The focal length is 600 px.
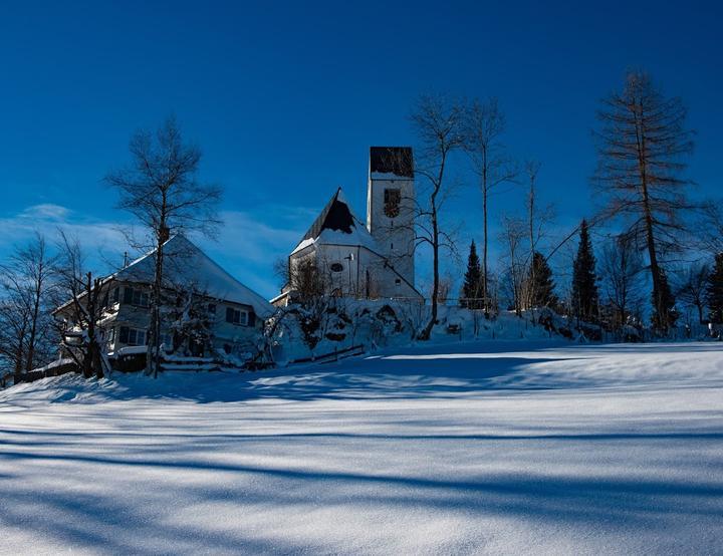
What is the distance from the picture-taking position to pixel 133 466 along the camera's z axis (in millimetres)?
4578

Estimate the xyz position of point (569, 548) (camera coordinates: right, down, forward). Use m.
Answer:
(0.85, 1.11, 2.45)

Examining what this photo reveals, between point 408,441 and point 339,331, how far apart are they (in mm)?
24040

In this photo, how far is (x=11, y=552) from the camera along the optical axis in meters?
2.89

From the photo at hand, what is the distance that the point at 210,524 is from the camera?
3.08m

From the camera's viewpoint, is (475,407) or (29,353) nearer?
(475,407)

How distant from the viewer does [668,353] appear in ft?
45.3

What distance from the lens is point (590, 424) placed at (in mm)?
5211

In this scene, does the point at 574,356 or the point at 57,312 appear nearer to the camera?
the point at 574,356

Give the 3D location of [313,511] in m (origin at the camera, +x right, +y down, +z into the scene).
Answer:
(-0.25, 1.24, 3.16)

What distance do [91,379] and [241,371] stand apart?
5.04 meters

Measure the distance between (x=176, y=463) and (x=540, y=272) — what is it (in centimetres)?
3250

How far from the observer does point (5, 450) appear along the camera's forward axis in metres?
5.93

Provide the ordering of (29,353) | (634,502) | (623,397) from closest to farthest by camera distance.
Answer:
(634,502)
(623,397)
(29,353)

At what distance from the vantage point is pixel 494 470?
368 cm

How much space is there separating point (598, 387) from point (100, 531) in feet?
29.8

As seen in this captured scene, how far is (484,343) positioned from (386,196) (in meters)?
32.2

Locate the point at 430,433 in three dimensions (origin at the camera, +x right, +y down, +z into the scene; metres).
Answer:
(0.62, 1.39, 5.36)

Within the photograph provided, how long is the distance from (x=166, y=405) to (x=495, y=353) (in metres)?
9.92

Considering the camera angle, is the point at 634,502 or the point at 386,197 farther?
the point at 386,197

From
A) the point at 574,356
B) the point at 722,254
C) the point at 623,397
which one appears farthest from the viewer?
the point at 722,254

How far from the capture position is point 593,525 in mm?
2660

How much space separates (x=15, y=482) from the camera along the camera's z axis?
4344 mm
